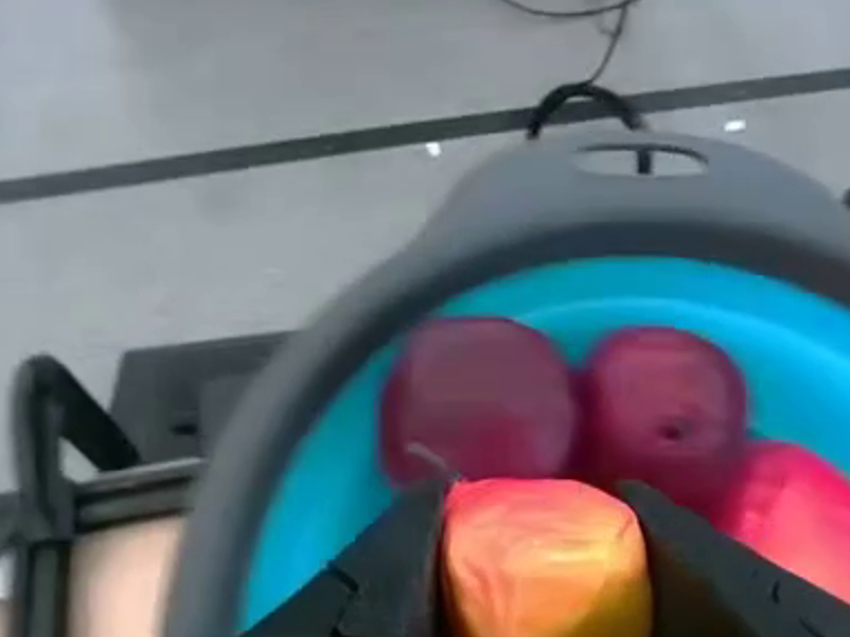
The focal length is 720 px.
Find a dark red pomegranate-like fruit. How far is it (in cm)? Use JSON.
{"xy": [478, 393], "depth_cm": 14.1}
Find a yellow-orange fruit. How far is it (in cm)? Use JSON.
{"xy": [547, 598], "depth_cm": 8.3}
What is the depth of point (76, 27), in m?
1.842
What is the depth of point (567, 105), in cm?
167.2
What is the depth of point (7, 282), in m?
1.437
